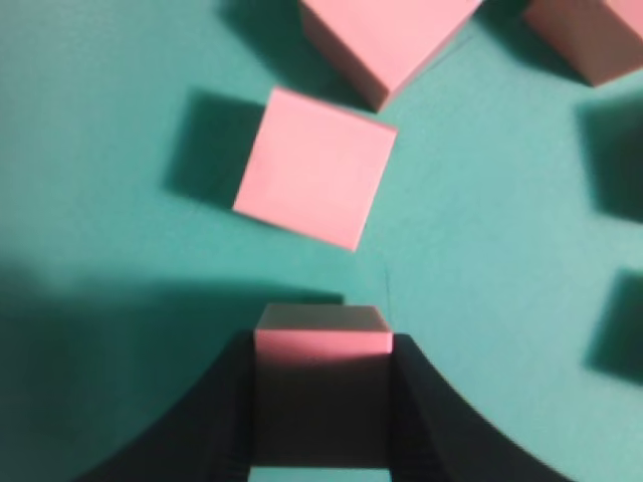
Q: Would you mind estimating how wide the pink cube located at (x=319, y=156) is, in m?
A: The width of the pink cube located at (x=319, y=156) is 0.03 m.
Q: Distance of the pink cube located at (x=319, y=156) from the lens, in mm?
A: The pink cube located at (x=319, y=156) lies at roughly 113 mm from the camera.
